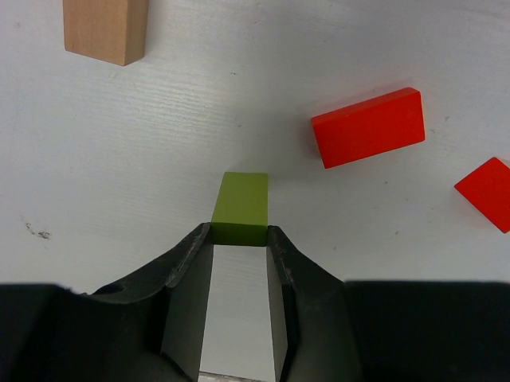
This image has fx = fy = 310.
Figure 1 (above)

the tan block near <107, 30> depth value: 0.121 metres
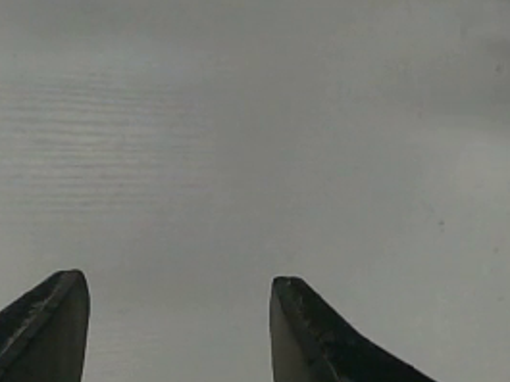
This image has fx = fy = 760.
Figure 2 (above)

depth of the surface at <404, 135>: 0.330 metres
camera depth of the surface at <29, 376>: 0.104 metres
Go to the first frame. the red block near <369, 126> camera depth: 0.147 metres
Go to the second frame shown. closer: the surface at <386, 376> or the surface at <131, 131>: the surface at <386, 376>
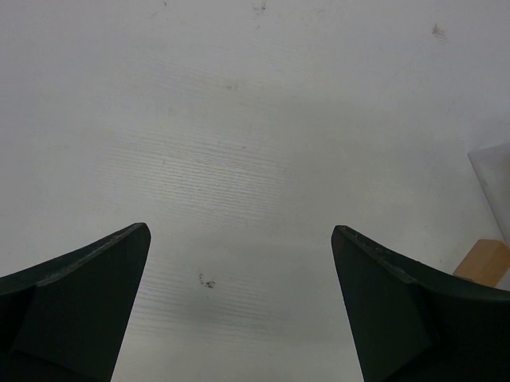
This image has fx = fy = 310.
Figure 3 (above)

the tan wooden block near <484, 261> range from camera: 0.295 metres
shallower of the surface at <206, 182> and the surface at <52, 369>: the surface at <52, 369>
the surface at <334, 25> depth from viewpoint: 0.317 metres
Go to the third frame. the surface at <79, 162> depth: 0.275 metres
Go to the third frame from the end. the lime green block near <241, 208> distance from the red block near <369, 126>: 0.072 metres
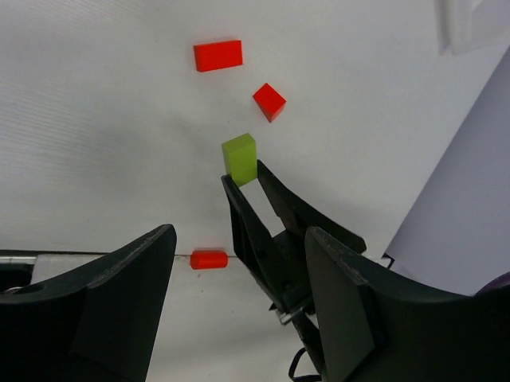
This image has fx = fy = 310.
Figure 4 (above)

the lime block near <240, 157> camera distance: 0.249 metres
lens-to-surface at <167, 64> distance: 0.306 metres
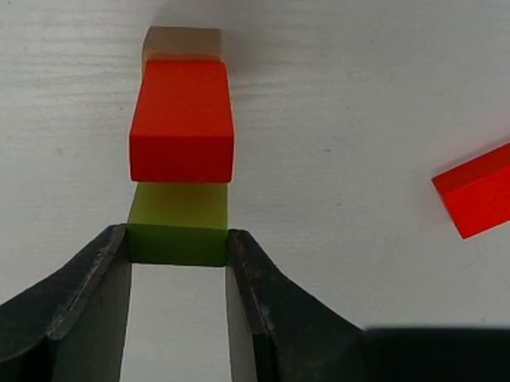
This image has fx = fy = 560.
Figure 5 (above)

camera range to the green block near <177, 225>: 0.134 metres
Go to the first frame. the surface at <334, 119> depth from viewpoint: 0.147 metres
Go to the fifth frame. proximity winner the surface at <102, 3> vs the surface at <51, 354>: the surface at <51, 354>
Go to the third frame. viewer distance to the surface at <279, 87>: 0.304 metres
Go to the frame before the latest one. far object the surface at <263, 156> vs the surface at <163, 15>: the surface at <263, 156>
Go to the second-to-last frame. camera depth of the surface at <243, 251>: 0.282 metres
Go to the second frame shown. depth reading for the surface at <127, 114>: 0.293 metres
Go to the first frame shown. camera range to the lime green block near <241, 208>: 0.147 metres
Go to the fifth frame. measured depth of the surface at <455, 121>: 0.212 metres
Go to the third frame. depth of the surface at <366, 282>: 0.106 metres
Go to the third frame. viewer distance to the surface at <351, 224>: 0.303 metres
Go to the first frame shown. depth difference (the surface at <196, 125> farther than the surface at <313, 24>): 0.027 metres
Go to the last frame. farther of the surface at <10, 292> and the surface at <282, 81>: the surface at <10, 292>
